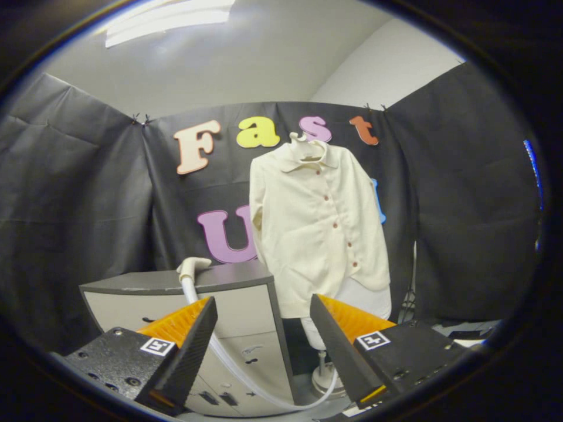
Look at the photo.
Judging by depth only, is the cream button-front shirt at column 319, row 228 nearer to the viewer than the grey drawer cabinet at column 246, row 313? No.
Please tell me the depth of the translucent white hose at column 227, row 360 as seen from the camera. 0.227 m.
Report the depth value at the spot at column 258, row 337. 0.331 m.
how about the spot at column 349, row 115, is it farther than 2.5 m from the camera No.
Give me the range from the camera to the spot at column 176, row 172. 0.822 m.
